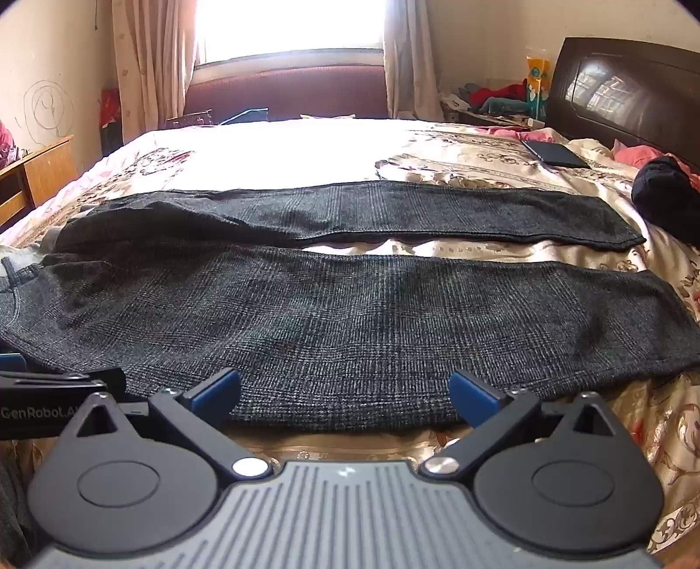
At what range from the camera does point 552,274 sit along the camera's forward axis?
0.906ft

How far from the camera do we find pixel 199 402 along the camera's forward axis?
0.090 meters

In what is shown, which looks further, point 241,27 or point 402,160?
point 241,27

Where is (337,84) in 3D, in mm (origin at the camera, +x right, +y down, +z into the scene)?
(-44, -1401, 1859)

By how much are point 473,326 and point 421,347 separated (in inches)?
1.87

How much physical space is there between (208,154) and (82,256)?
1.745 ft

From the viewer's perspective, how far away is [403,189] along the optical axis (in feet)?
1.470

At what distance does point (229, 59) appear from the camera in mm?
1794

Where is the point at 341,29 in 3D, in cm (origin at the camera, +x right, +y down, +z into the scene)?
(-2.0, -195.7, 183.4)

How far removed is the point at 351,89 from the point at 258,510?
2304 millimetres

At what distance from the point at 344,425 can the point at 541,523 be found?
14.0 centimetres

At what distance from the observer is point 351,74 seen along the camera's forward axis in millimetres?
1826

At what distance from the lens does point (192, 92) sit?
1798 millimetres

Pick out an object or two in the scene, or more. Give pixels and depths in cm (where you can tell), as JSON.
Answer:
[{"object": "dark tablet", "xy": [556, 154], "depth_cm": 77.7}, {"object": "dark headboard", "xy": [626, 88]}, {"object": "floral satin bedspread", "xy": [481, 153], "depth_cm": 65.9}]

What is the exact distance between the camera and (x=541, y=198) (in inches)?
17.28

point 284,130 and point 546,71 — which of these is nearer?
point 284,130

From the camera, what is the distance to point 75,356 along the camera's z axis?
0.579 feet

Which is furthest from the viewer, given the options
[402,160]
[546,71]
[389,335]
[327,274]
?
[546,71]
